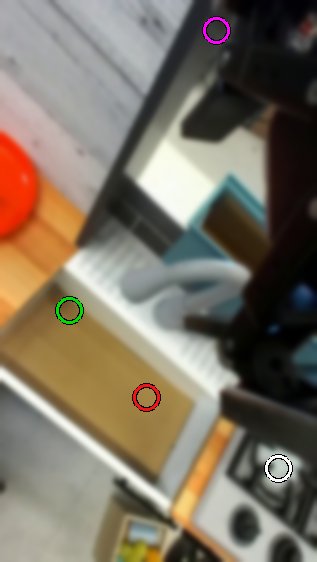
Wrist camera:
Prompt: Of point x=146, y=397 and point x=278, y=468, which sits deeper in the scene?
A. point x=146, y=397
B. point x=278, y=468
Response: A. point x=146, y=397

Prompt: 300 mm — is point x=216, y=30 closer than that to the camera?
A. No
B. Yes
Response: B. Yes

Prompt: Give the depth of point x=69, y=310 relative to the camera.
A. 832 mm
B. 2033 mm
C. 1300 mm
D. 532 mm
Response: D. 532 mm

